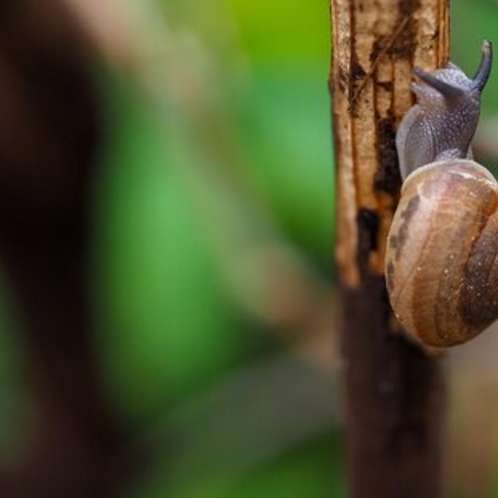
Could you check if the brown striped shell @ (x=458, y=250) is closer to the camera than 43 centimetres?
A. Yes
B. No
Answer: A.
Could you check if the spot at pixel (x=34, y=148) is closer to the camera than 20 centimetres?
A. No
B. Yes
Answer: A.
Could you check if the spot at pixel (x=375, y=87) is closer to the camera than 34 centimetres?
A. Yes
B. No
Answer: A.
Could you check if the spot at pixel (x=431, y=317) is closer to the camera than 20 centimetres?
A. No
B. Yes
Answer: B.
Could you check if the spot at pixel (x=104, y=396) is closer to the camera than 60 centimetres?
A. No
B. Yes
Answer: B.
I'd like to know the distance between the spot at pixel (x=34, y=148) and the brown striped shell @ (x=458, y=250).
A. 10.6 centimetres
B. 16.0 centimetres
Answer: B.
